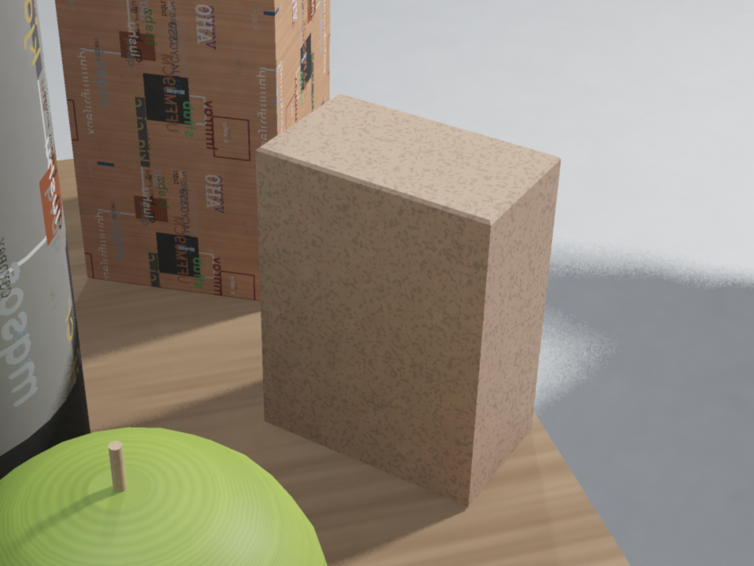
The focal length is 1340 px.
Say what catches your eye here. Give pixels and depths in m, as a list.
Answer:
- box (404, 290): 0.325 m

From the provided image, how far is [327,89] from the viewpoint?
0.453 m

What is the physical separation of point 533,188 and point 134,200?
0.148m

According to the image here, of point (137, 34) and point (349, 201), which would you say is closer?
point (349, 201)

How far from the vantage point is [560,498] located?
0.354 metres

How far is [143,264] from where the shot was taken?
428 mm

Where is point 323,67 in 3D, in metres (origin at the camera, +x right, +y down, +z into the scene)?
(-0.018, -0.071, 0.442)

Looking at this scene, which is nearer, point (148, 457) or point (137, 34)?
point (148, 457)

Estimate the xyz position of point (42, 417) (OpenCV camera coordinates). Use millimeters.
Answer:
(-78, 31, 311)

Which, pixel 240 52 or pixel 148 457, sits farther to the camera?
pixel 240 52

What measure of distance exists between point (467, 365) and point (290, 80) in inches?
4.68

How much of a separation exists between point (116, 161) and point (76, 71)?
0.030m

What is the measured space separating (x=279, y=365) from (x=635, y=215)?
56.43 inches

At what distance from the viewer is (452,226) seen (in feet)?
1.011

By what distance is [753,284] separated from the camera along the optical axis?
161.4 centimetres

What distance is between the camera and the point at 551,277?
1617mm

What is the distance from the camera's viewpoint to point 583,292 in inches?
62.66

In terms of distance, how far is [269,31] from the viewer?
37.5cm
